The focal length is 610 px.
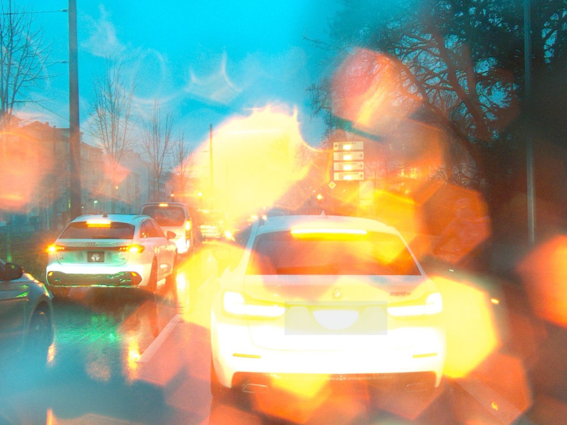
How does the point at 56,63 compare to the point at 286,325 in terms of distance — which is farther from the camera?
the point at 56,63

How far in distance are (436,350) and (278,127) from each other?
32.3 m

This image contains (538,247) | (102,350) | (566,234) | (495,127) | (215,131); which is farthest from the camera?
(215,131)

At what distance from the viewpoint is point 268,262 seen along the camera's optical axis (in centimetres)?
437

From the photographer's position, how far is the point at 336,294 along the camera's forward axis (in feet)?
13.9

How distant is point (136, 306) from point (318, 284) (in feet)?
22.8

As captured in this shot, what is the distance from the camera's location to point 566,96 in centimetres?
1135

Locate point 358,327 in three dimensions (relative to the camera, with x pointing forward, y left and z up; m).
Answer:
(4.21, -0.51, -0.75)

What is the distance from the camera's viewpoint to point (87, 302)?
33.8ft

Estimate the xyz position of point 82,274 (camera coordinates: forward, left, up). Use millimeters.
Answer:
(10279, 3365, -1001)

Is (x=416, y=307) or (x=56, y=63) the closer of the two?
(x=416, y=307)

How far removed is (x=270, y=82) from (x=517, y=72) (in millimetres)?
22265

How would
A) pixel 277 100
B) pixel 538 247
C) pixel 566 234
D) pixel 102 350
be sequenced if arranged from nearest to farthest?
1. pixel 102 350
2. pixel 538 247
3. pixel 566 234
4. pixel 277 100

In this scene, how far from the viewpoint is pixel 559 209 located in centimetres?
1414

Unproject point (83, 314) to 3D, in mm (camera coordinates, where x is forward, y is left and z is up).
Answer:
(10183, 3332, -1609)

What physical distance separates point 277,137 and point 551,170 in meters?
23.4

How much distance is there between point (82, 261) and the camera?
10336 mm

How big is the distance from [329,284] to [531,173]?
11.6 m

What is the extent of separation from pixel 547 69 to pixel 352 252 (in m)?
13.3

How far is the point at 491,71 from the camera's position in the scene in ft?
47.2

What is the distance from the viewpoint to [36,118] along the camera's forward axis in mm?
13834

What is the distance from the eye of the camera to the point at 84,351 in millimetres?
10259

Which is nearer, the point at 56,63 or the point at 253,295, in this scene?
the point at 253,295
